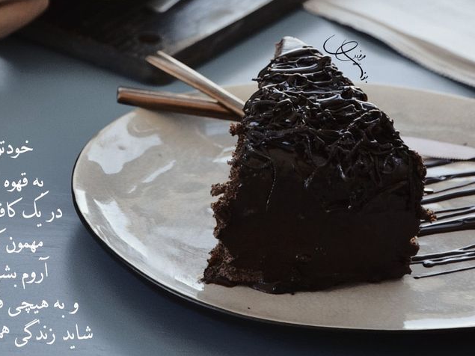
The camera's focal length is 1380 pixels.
Please tell me the depth of the slice of chocolate cake as seen from the camera. Give it in m.
0.484 meters

I'm wondering how far the slice of chocolate cake near column 313, row 185 is from the point at column 394, row 54. Give it in m.
0.158 meters

Can you tell if the point at column 394, row 54 is closer to the camera than the point at column 307, row 266?
no

From the point at column 474, row 193, how far is the point at column 444, row 45, in m?
0.110 meters

How far does the camera sit from the point at column 444, row 45, in m?
0.621 meters

distance camera the point at column 474, row 193
Give it in m.
0.527 meters

